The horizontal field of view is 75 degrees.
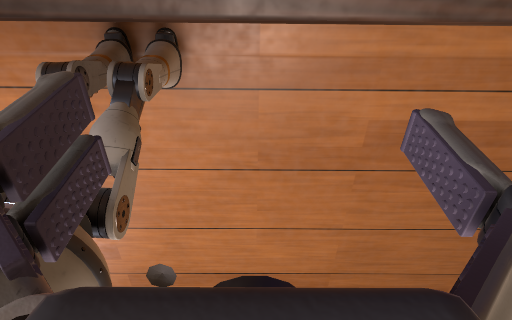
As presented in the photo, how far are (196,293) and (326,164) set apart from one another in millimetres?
1495

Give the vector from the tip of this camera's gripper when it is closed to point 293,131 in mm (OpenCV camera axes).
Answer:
(156, -105, 1248)

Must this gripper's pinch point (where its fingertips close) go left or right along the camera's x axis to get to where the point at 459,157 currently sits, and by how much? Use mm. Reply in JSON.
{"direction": "right", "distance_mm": 63}

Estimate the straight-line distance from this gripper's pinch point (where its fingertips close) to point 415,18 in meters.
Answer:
0.335

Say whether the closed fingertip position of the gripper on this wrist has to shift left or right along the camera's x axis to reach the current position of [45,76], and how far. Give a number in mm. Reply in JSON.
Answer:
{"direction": "left", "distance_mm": 69}

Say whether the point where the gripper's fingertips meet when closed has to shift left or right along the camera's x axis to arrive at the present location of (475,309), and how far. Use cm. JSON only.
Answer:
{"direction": "right", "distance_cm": 4.2}

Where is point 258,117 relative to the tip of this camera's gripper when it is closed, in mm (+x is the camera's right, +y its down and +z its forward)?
(11, -157, 1207)

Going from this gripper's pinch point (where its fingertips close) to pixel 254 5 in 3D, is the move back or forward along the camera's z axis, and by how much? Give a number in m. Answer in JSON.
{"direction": "forward", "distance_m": 0.233}

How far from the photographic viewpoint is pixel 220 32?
114.0cm

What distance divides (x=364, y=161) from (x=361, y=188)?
0.160 meters

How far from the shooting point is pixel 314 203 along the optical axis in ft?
5.340

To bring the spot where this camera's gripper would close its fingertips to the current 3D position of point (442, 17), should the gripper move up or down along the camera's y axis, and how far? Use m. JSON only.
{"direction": "up", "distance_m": 0.146}

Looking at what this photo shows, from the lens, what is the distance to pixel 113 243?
1802 millimetres

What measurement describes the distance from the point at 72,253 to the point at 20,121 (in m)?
0.439

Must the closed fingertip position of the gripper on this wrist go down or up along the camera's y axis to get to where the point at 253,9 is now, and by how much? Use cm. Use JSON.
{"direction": "up", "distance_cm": 15.2}

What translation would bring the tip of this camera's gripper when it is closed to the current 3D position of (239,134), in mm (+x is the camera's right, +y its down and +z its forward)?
(-67, -93, 1255)

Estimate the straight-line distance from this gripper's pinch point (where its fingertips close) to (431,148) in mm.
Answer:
64

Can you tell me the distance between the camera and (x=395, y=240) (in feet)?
5.889

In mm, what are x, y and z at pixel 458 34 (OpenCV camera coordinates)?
(693, -430, 1147)

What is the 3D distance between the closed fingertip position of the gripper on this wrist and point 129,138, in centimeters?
64.0
